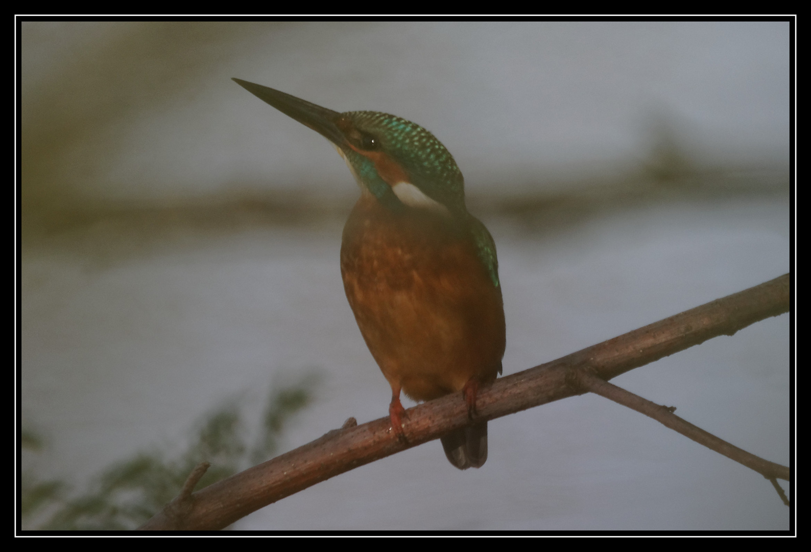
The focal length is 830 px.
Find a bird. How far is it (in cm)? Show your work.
Pixel: (415, 263)
Edges: (357, 111), (483, 462)
Apparent size = sqrt((483 - 357)^2 + (462 - 111)^2) = 373 px
Actual size: about 11.6 cm
Distance = focal length * actual size / apparent size = 830 * 11.6 / 373 = 25.8 cm
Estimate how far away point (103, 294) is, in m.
0.290
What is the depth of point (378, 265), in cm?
25.4
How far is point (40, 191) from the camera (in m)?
0.128
